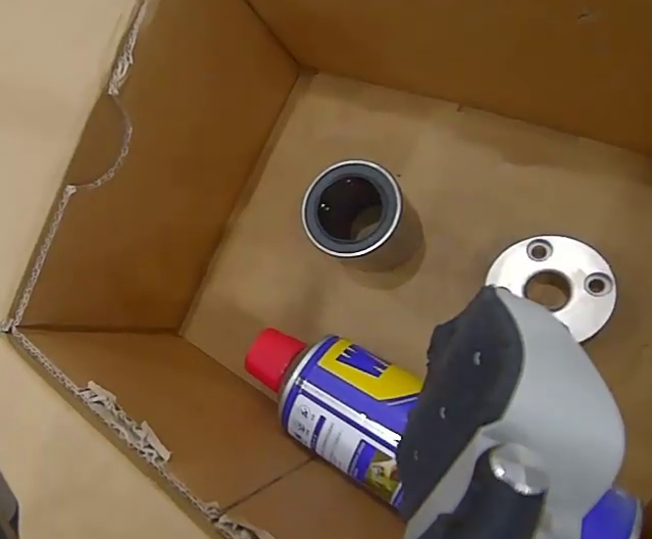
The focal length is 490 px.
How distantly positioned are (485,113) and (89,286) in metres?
0.256

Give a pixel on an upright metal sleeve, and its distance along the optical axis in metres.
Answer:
[353, 207], 0.297 metres

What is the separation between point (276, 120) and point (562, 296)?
0.213 m

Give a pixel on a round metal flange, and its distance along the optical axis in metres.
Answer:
(551, 286), 0.288 metres

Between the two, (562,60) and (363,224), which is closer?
(562,60)

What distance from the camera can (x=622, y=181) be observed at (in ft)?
0.948

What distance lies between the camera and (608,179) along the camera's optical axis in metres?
0.291

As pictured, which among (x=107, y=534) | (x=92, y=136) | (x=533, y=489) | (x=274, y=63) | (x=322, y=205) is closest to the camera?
(x=533, y=489)

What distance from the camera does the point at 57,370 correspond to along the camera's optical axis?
0.216m

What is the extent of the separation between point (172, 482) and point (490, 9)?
0.755ft

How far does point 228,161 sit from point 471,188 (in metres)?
0.153

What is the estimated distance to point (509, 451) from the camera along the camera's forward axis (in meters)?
0.079

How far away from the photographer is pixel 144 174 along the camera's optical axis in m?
0.265

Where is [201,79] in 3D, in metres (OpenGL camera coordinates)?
(-0.072, 0.109, -0.273)

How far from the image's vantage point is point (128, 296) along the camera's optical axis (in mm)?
295

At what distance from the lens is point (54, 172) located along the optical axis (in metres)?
0.219

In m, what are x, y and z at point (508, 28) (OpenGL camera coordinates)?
(0.072, 0.097, -0.215)

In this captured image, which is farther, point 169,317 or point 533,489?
point 169,317

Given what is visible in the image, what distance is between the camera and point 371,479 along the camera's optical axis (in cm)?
25.2
